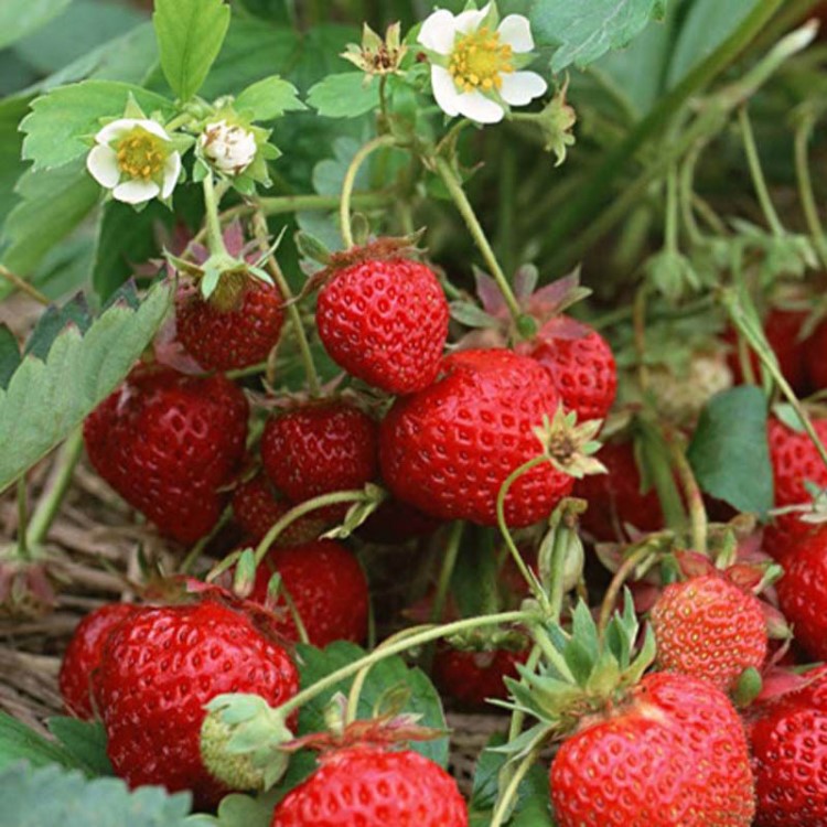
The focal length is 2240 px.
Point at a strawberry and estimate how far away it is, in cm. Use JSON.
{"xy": [180, 686], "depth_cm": 44.4}
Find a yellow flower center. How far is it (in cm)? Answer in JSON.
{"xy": [480, 61], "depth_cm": 47.5}
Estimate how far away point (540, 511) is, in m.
0.486
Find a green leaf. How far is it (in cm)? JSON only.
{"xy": [78, 118], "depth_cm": 46.6}
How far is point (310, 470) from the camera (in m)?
0.485
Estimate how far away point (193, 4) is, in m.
0.469
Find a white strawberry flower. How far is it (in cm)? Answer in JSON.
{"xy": [135, 160], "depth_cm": 45.8}
